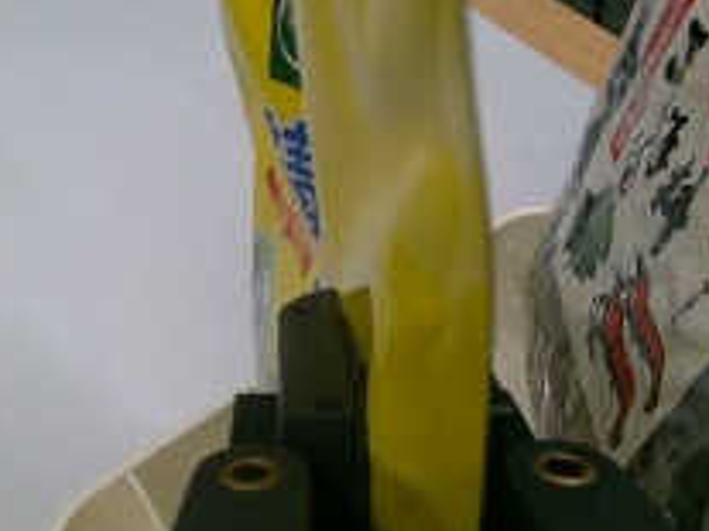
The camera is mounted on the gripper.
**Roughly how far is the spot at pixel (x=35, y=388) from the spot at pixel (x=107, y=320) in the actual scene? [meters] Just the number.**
0.041

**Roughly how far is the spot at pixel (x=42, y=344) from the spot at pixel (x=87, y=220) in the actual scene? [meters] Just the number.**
0.068

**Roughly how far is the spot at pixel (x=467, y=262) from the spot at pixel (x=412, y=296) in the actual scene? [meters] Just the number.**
0.007

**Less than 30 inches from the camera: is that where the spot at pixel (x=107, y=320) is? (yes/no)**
Yes

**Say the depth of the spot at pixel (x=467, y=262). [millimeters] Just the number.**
64

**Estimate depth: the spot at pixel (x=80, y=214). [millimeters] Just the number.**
346

